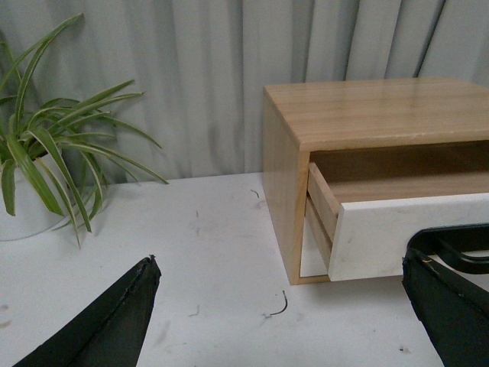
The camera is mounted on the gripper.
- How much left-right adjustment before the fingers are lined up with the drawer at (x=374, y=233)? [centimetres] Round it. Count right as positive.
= 9
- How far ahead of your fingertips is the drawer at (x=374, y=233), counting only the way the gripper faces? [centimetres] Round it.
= 11
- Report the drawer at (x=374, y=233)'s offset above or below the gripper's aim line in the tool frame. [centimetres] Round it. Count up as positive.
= -8
